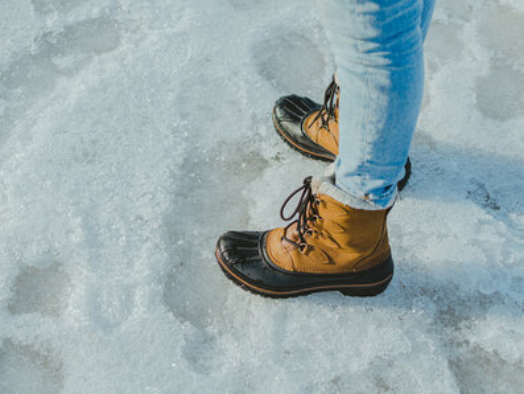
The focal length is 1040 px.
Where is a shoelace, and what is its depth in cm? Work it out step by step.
Position in the image: (301, 213)
Opposite edges: (297, 247), (309, 176)
Size in the image = √((309 - 297)² + (247 - 176)²) = 72 px
True size ≈ 11.6 cm
Distance = focal length · true size / size in the image = 1040 · 11.6 / 72 = 167.6 cm
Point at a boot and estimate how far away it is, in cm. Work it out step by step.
Position in the image: (313, 247)
Opposite edges: (219, 262), (387, 236)
Size in the image = √((387 - 219)² + (262 - 236)²) = 170 px
True size ≈ 27.3 cm
Distance = focal length · true size / size in the image = 1040 · 27.3 / 170 = 167.0 cm
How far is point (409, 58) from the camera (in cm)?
141.7
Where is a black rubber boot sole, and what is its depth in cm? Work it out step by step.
Position in the image: (289, 280)
Opposite edges: (217, 259), (386, 287)
Size in the image = √((386 - 217)² + (287 - 259)²) = 171 px
True size ≈ 28.0 cm
Distance = focal length · true size / size in the image = 1040 · 28.0 / 171 = 170.3 cm
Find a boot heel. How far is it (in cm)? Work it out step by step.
Position in the image: (364, 290)
Opposite edges: (341, 292), (387, 287)
Size in the image = √((387 - 341)² + (292 - 287)²) = 46 px
True size ≈ 7.6 cm
Distance = focal length · true size / size in the image = 1040 · 7.6 / 46 = 171.8 cm
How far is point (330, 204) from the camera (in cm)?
160.0
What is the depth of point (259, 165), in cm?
191.0
